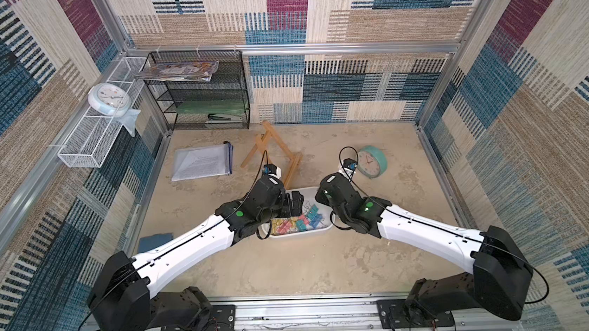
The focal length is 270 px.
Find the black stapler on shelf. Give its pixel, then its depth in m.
(213, 117), 1.129 m
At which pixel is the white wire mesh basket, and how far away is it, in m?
(88, 144), 0.712 m
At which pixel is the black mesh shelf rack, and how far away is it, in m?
(185, 104), 1.116 m
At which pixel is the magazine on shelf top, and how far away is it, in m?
(202, 71), 0.884 m
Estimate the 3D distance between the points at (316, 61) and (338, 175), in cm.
55.3
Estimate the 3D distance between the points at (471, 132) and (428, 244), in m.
0.640
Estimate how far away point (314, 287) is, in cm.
80.5
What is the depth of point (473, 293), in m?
0.456
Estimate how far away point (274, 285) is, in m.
0.809
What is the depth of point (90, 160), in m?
0.647
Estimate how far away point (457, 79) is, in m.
1.012
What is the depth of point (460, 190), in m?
1.010
